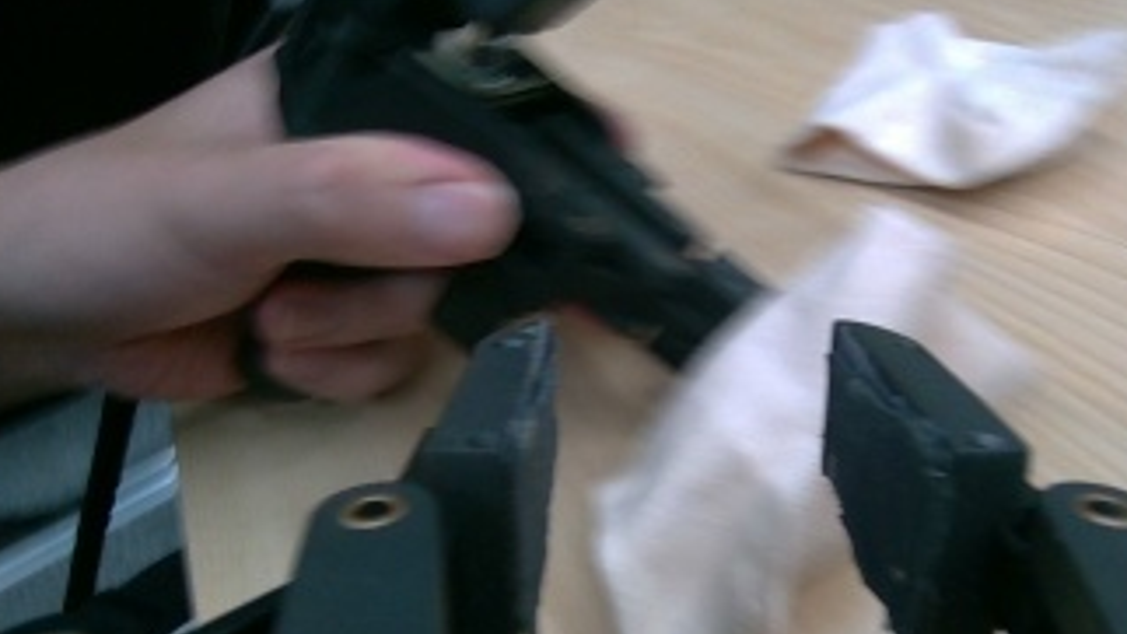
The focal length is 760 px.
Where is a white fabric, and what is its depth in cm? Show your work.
Position in the image: (950, 106)
Edge pixels: (826, 91), (1094, 116)
Size in the image = sqrt((1094 - 826)^2 + (116 - 91)^2) = 269 px
Actual size ≈ 8.7 cm
Depth = focal length * actual size / size in the image = 760 * 8.7 / 269 = 24.6 cm
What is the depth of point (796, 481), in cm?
13.6
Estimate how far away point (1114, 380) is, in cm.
18.0
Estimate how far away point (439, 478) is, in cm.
7.3
